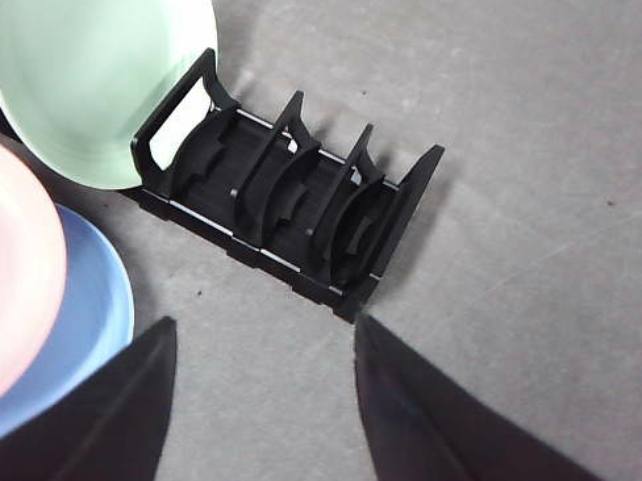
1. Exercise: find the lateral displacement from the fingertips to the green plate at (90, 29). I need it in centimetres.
12.3 centimetres to the left.
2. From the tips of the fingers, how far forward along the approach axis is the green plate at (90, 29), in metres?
0.330 metres.
